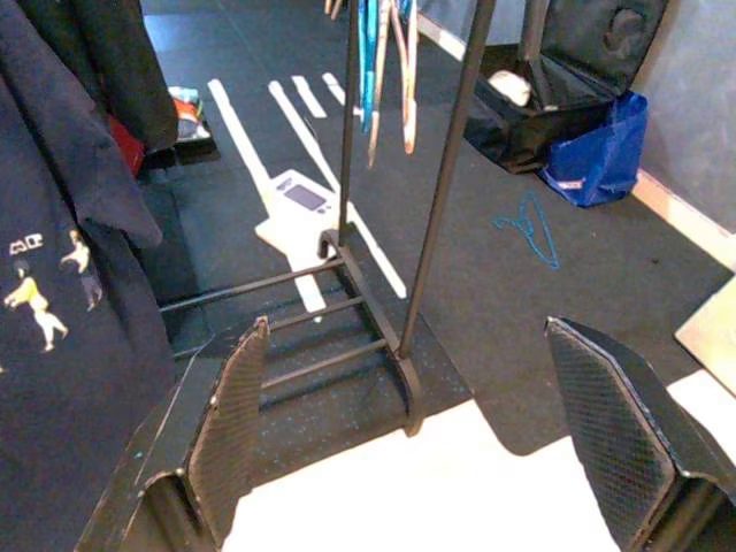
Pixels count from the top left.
<question>Answer this for the image: the clothes rack at [370, 303] closer to the camera than pixel [6, 395]? Write 1 for yes and 0 for no.</question>
<answer>0</answer>
<question>depth from camera for pixel [288, 183]
[cm]</question>
<answer>124.6</answer>
<question>Camera-to-pixel [202, 361] range (cm)?</question>
<answer>8.6</answer>
<question>Please report the distance between the lens and pixel [560, 197]. [cm]</question>
<answer>135.3</answer>
<question>How far does pixel [6, 395] sit from the clothes rack at [370, 303] (cm)?</question>
<answer>58.7</answer>
<question>What is the depth value of pixel [48, 260] (cm)?</question>
<answer>40.9</answer>
<question>If you stretched a string from pixel [184, 527] straight to pixel [98, 221], how long would it be (cm)?</question>
<answer>44.3</answer>
